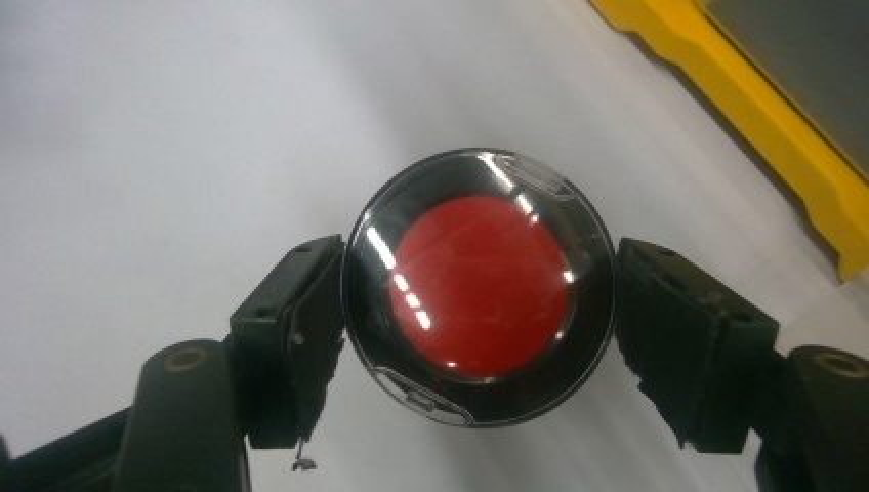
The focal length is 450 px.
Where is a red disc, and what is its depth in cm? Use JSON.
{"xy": [480, 277], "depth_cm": 8.4}
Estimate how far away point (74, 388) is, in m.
0.158
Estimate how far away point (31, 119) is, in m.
0.183
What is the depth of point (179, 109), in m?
0.187
